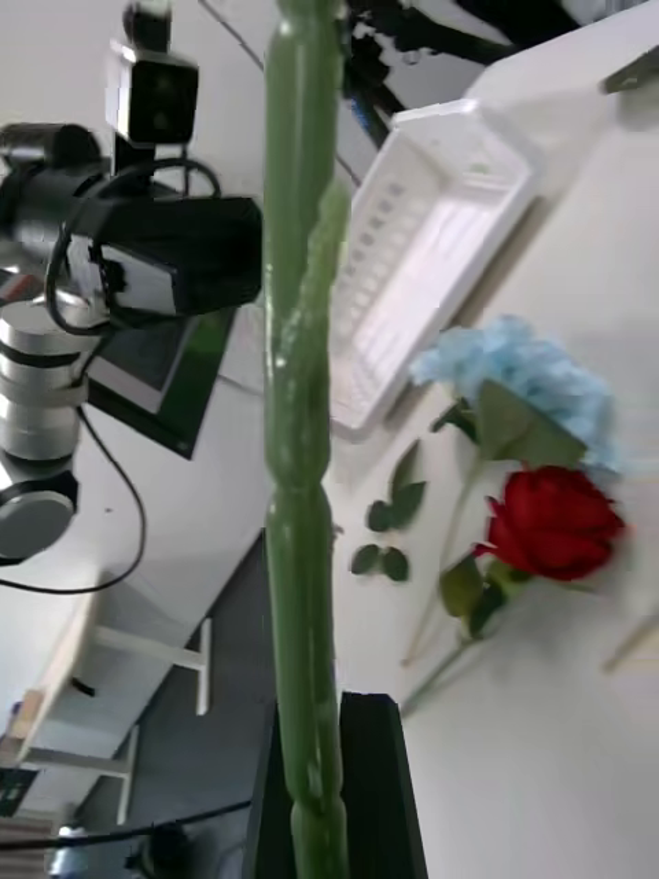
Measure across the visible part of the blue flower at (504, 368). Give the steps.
Real size ≈ 13.5 cm
Endpoints: (439, 337), (609, 420)
Size in the image = √((609 − 439)² + (420 − 337)²) = 189 px
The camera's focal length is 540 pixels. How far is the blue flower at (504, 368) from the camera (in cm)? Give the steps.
Distance from the camera = focal length × real size / size in the image = 540 × 13.5 / 189 = 38.6 cm
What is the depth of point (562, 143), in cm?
57.3
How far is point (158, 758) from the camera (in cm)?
303.3
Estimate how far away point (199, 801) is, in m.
2.38
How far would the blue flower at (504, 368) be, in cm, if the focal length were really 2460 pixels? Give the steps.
Distance from the camera = focal length × real size / size in the image = 2460 × 13.5 / 189 = 175.7 cm
